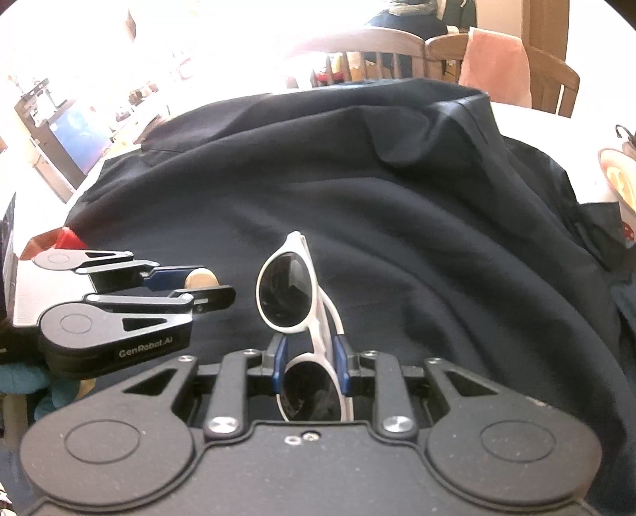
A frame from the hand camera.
Which is closest to the camera between the red box at 70,240 and the spot at 483,200?
spot at 483,200
Is it the case that the spot at 358,282 is closer to the camera than the spot at 459,373?
No.
which is deeper the spot at 346,357 or the spot at 206,41
spot at 206,41
Guess how far the spot at 340,268 is from the lens. I need it in centimetres. Leave out the unit.
22.5
How far is the spot at 286,124 from me, looking through this camera in centimetres? Leave out the unit.
26.4
